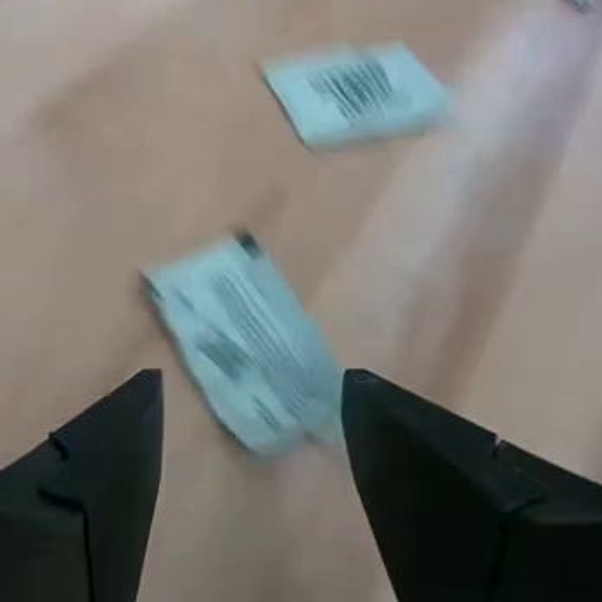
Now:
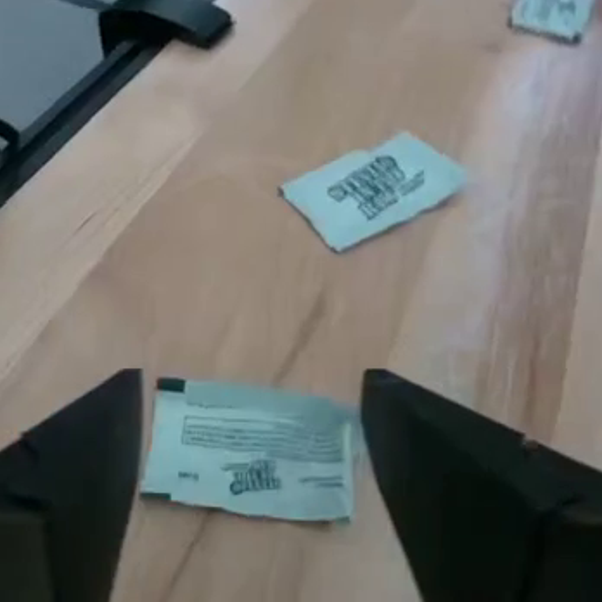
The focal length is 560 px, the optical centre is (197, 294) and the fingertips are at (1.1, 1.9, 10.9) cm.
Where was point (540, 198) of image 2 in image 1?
[514, 147]
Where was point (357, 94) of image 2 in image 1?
out of view
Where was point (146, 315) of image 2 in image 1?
[100, 163]
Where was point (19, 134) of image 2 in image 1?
out of view
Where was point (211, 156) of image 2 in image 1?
[197, 18]
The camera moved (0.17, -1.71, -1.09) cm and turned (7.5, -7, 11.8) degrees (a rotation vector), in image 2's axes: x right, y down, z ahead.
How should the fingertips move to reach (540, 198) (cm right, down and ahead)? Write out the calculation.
In image 1: (514, 147)
Lens distortion: small
Without the rotation = (514, 147) rotated by (-7.5, 7, -11.8) degrees = (566, 144)
Parallax in y = 144 - 198 = -54 px
Pixels from centre = 144 - 294 = -150 px
Depth = (focal length * move down - pixels from centre * move ahead) / parallax = (560 * (-1.71) - (-150) * (-1.09)) / (-54) = (-957.6 - 163.5) / (-54) = -1121.1 / (-54) = 20.8 cm
Right of the camera = (x - centre x) * depth / focal length = (540 - 197) * 20.8 / 560 = 12.7 cm
Down from the camera = (y - centre y) * depth / focal length = (198 - 294) * 20.8 / 560 = -3.6 cm
From the fingertips = (right, down, depth) - fingertips = (12.7, -3.6, 20.8) - (1.1, 1.9, 10.9) = (11.6, -5.5, 9.9) cm
Between the fingers? no
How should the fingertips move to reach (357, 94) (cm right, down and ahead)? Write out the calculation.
In image 1: out of view, so can't triangulate
Depth by eye ~ 23.2 cm
Right of the camera = (x - centre x) * depth / focal length = (357 - 197) * 23.2 / 560 = 6.6 cm
Down from the camera = (y - centre y) * depth / focal length = (94 - 294) * 23.2 / 560 = -8.3 cm
From the fingertips = (right, down, depth) - fingertips = (6.6, -8.3, 23.2) - (1.1, 1.9, 10.9) = (5.5, -10.2, 12.3) cm
Between the fingers? no
